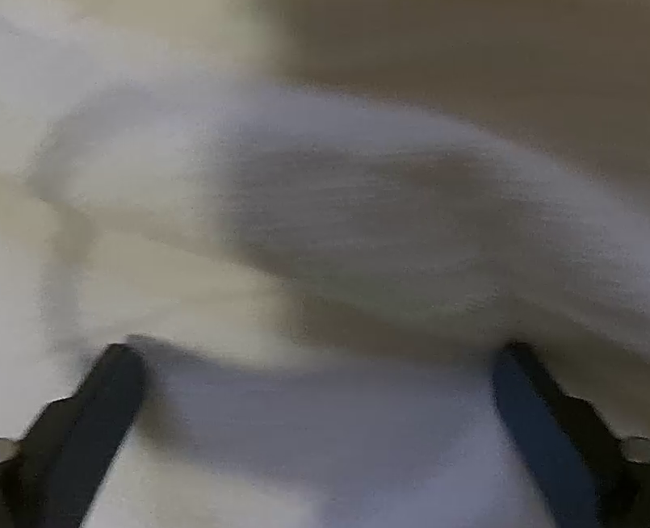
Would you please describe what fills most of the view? Most of the view is filled with blurry, pale, soft-looking material that resembles fabric.
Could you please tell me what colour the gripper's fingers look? The gripper's fingers look dark, mostly black with a bluish tint.
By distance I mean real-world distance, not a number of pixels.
Distance between pixel column 232, row 383 and pixel column 585, row 501 please Pixel column 232, row 383 and pixel column 585, row 501 are 74 millimetres apart.
please estimate depth for the spot at column 5, row 180 From the lens, the spot at column 5, row 180 is about 108 millimetres away.
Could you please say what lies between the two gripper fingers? A pale, whitish-grey material that looks like cloth lies between the two fingers.
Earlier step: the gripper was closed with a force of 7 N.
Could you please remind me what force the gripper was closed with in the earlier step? The gripper was closed with a force of 7 N.
